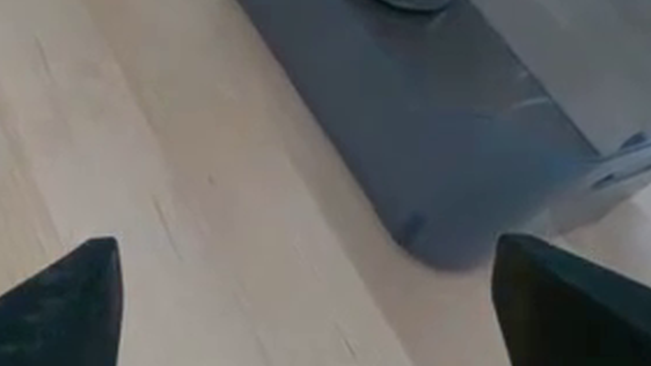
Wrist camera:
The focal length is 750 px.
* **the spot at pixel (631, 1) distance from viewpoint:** 32.8 centimetres
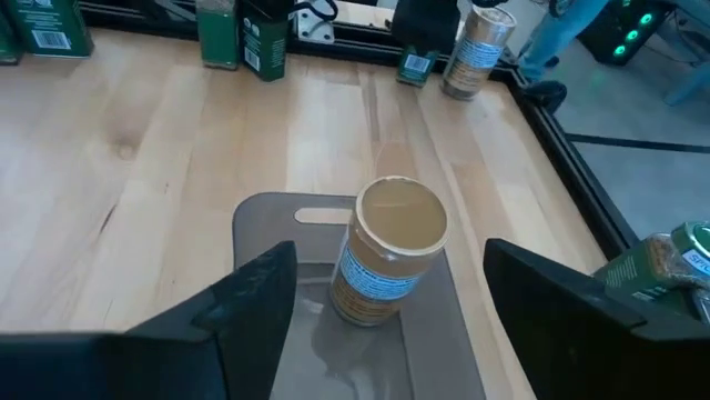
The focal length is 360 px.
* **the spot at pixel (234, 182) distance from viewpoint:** 34.4 centimetres
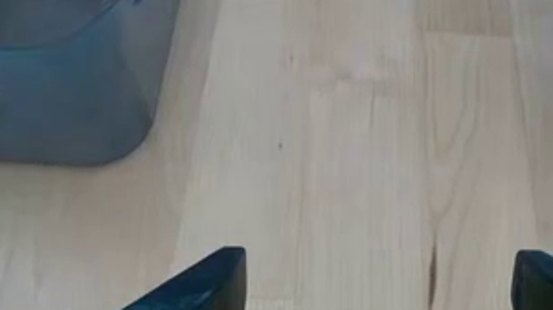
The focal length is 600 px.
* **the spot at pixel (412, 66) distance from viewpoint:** 27.6 centimetres
